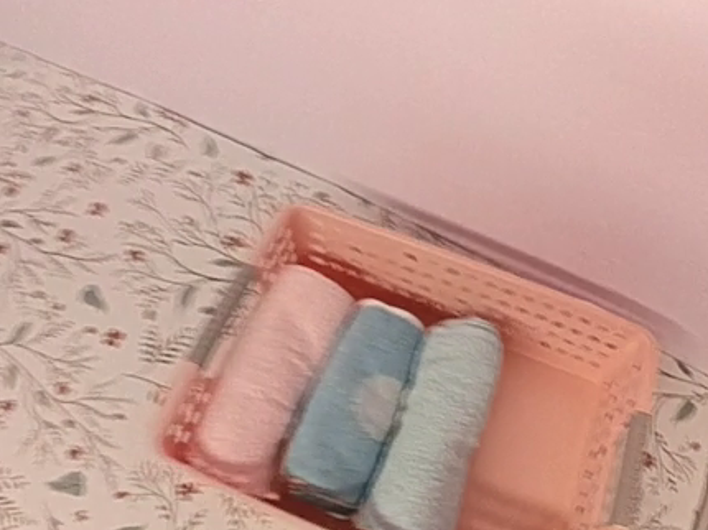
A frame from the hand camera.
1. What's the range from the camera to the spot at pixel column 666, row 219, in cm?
34.7 centimetres.
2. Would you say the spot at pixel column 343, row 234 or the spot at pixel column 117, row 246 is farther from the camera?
The spot at pixel column 117, row 246.
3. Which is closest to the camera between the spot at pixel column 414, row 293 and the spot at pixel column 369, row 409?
The spot at pixel column 369, row 409.
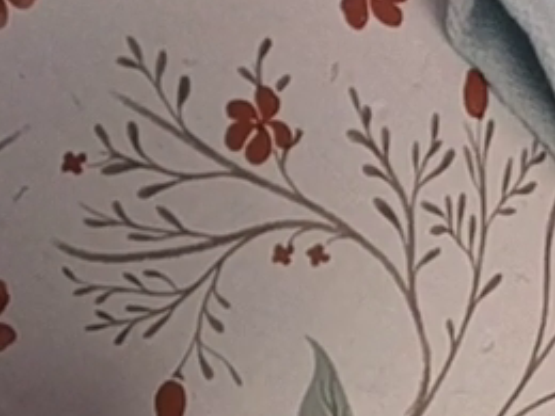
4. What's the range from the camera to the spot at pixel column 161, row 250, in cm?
11.9 centimetres.
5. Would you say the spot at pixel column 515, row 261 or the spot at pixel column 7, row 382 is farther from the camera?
The spot at pixel column 515, row 261.
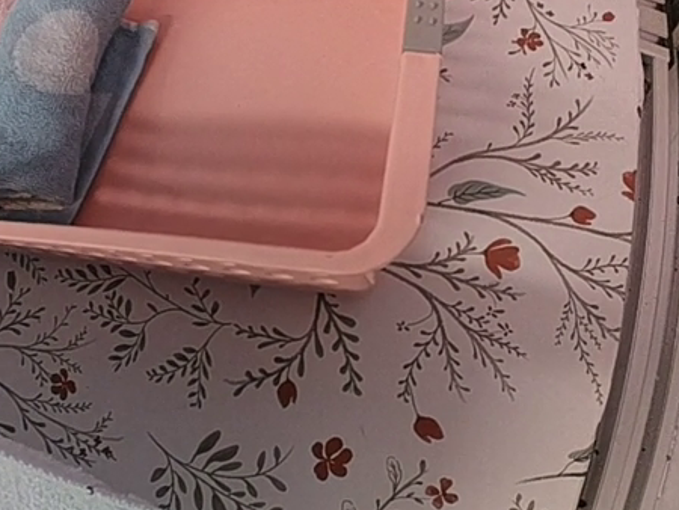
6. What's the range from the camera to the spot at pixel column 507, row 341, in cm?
19.3 centimetres.
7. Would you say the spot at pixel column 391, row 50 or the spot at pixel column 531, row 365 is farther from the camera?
The spot at pixel column 391, row 50.
